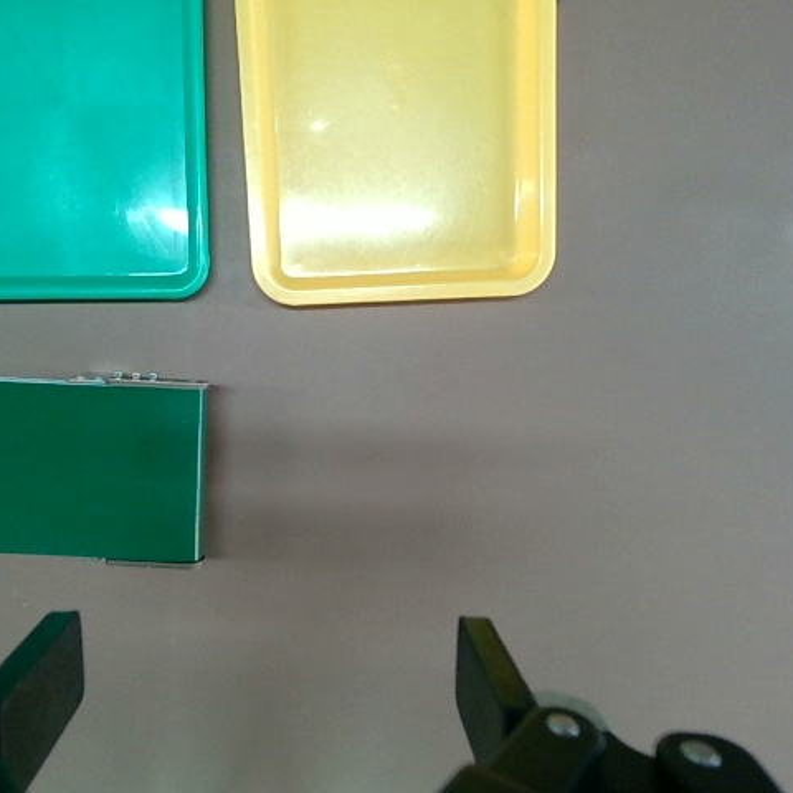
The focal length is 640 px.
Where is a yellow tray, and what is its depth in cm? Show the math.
Pixel: (400, 116)
Edges: (246, 152), (554, 152)
Size in pixels = 554 − 246 = 308 px
Physical size ≈ 26.5 cm
Distance = focal length × physical size / size in pixels = 640 × 26.5 / 308 = 55.1 cm
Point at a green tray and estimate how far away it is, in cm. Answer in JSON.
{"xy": [55, 111], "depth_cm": 55.9}
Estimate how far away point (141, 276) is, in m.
0.576
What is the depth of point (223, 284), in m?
0.580
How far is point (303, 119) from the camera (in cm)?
56.1
